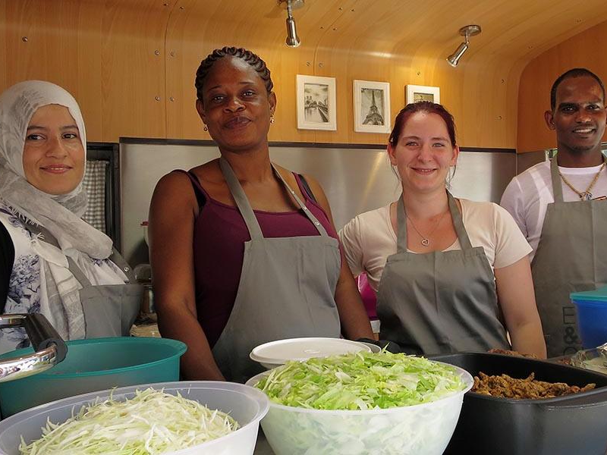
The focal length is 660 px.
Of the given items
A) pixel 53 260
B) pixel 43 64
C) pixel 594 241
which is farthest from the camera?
pixel 43 64

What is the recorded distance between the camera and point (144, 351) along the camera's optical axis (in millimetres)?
1342

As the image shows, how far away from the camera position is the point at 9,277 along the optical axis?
165 cm

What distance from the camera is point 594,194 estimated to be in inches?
97.6

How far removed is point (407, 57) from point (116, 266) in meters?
3.17

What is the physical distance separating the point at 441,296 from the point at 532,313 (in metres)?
0.31

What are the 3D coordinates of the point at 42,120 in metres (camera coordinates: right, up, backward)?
(-0.70, 0.29, -1.85)

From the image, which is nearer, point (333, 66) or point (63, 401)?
point (63, 401)

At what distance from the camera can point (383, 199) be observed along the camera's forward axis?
4555 mm

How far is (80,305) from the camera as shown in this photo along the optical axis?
176 cm

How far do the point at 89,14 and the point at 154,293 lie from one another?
2500 mm

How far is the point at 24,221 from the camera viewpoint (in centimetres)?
177

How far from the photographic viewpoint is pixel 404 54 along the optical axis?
457 cm

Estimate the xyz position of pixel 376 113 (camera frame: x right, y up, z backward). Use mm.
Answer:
(503, 782, -4508)

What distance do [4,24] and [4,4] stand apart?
10 cm

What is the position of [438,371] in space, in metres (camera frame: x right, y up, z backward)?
(0.22, -0.24, -1.07)

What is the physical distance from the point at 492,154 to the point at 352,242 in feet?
9.93

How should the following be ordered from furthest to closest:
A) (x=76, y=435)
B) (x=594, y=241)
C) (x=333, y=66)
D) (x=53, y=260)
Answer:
(x=333, y=66)
(x=594, y=241)
(x=53, y=260)
(x=76, y=435)

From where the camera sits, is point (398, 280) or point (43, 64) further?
point (43, 64)

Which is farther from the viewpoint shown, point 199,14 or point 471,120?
point 471,120

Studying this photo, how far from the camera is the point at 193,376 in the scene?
5.25 feet

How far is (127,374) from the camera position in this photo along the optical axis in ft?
3.75

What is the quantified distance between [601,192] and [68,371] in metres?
2.02
